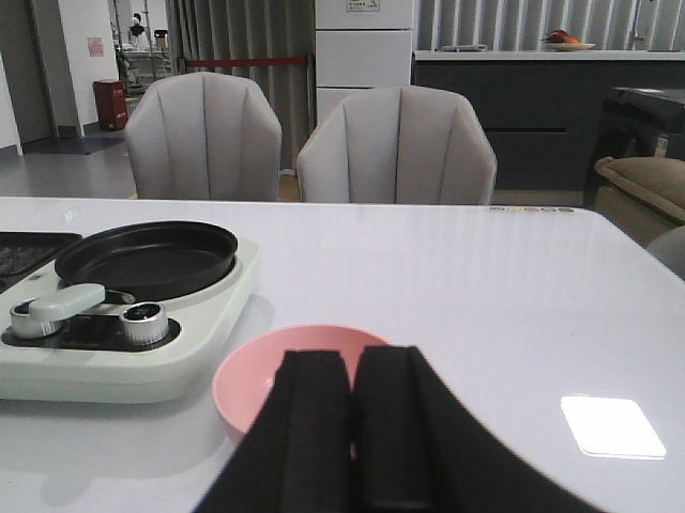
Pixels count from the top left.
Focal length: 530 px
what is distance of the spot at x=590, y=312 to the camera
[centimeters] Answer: 55.6 centimetres
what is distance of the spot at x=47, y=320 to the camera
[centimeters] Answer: 35.8 centimetres
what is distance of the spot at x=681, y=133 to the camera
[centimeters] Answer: 159.0 centimetres
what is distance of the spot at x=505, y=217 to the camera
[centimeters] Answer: 84.7 centimetres
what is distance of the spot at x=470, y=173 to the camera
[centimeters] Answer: 124.0 centimetres
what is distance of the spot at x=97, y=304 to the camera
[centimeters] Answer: 39.5 centimetres
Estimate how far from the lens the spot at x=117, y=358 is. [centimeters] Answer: 37.0 centimetres
